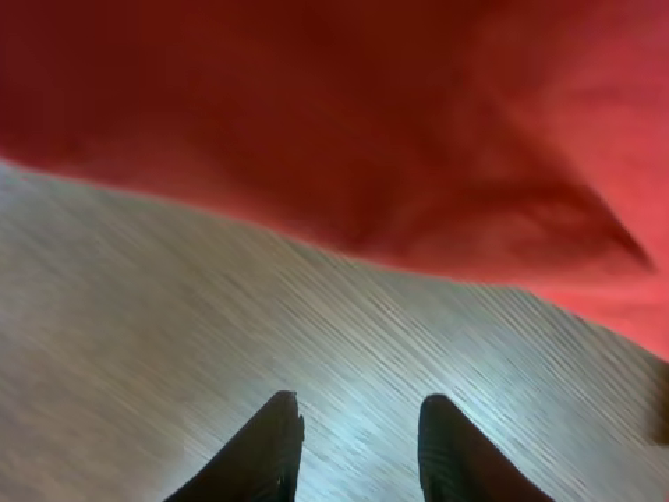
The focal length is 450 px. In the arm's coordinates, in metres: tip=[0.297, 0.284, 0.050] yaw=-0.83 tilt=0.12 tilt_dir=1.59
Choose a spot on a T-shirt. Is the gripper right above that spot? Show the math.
T-shirt: pixel (377, 126)
Going straight down, the gripper lands at: (375, 292)
Offset right in the picture ≈ 0.000 m
Offset up in the picture ≈ 0.054 m
Picture right, in the arm's axes = (cos(yaw), sin(yaw)) = (cos(-0.83), sin(-0.83)) = (0.675, -0.738)
Picture up, in the arm's axes = (-sin(yaw), cos(yaw)) = (0.738, 0.675)
Move = offset right · picture right + offset up · picture up = 0.000 · (0.675, -0.738) + 0.054 · (0.738, 0.675) = (0.040, 0.036) m
Target = tip + move = (0.297, 0.284) + (0.040, 0.036) = (0.337, 0.320) m
Distance to move = √(0.040² + 0.036²) = 0.054 m
Lined up (within 0.02 m)? 0.054 ≥ 0.02, so no
